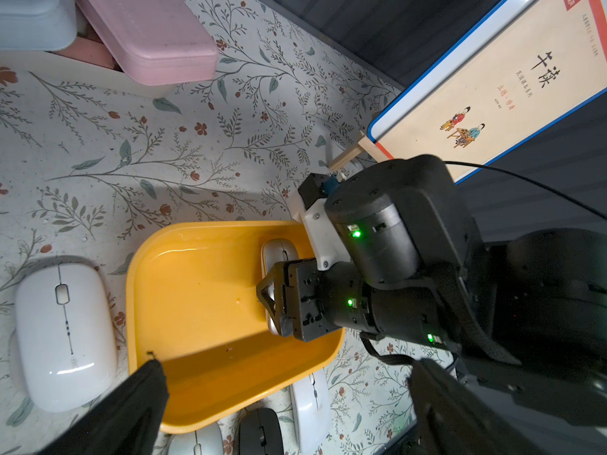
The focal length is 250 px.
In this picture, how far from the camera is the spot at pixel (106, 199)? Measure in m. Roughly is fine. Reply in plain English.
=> From where the picture was taken, the spot at pixel (106, 199) is about 0.24 meters away.
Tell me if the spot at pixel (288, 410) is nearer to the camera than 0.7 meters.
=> Yes.
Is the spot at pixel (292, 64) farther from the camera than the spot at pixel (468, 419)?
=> Yes.
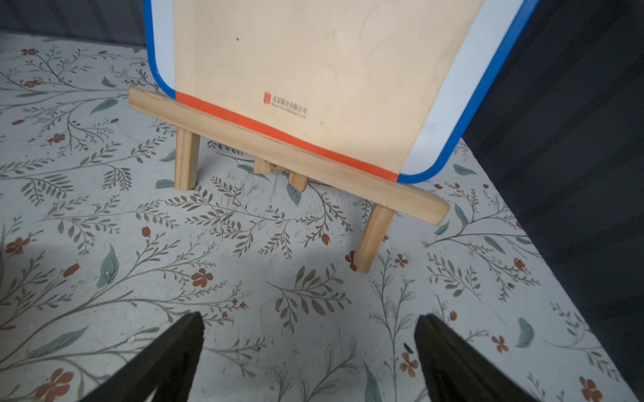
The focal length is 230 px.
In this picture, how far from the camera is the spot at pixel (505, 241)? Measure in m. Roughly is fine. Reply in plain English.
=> From where the picture was taken, the spot at pixel (505, 241) is about 0.26 meters away.
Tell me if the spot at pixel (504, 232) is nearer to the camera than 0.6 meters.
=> Yes.
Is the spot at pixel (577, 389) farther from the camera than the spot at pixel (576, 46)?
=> No.
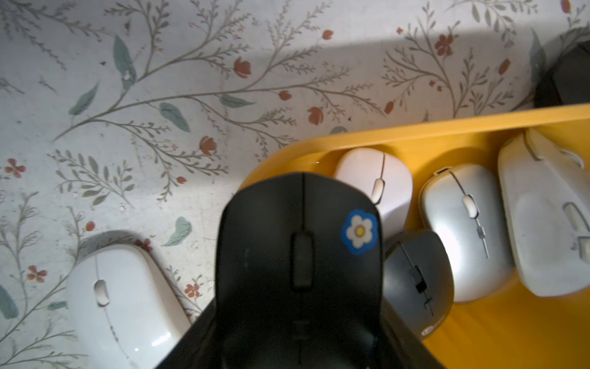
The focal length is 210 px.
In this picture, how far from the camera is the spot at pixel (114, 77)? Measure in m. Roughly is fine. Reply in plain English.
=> From where the picture was taken, the spot at pixel (114, 77) is about 0.13 meters away.
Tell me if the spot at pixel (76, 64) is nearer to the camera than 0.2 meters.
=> Yes.
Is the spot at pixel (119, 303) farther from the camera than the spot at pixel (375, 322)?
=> Yes.
